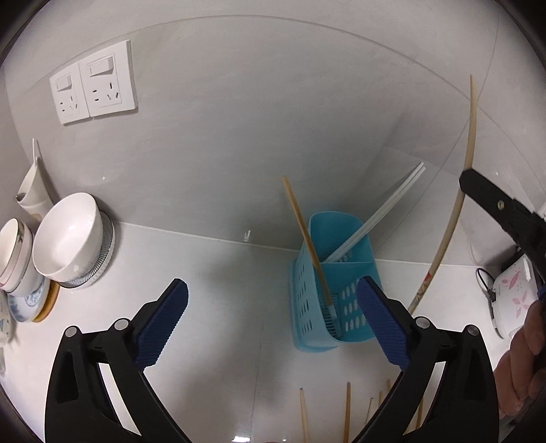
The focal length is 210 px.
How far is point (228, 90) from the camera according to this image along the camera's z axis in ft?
0.550

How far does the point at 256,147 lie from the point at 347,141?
3.89 inches

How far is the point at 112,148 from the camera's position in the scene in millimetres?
217

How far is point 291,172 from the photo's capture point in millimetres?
242

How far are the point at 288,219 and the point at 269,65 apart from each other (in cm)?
21.0

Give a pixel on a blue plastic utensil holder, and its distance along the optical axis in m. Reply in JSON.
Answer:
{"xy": [307, 300], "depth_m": 0.231}

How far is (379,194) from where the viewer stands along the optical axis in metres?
0.250

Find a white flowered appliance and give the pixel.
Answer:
[512,296]

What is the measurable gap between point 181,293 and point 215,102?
0.176 metres

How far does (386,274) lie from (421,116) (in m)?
0.303

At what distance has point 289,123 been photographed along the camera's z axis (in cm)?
19.3

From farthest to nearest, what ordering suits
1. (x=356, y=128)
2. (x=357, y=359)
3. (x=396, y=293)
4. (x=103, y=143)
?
1. (x=396, y=293)
2. (x=357, y=359)
3. (x=103, y=143)
4. (x=356, y=128)

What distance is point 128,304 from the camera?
10.50 inches

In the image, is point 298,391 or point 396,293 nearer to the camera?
point 298,391

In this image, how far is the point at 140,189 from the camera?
0.279 metres

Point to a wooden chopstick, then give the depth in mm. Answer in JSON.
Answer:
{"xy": [305, 235], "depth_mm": 199}

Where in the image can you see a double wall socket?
(92,82)

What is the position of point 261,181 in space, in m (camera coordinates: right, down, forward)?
(-0.011, -0.053, 0.255)

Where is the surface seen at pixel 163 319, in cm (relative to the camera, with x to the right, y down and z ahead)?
(-4.8, 4.3, 7.9)

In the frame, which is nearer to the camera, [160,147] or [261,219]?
[160,147]
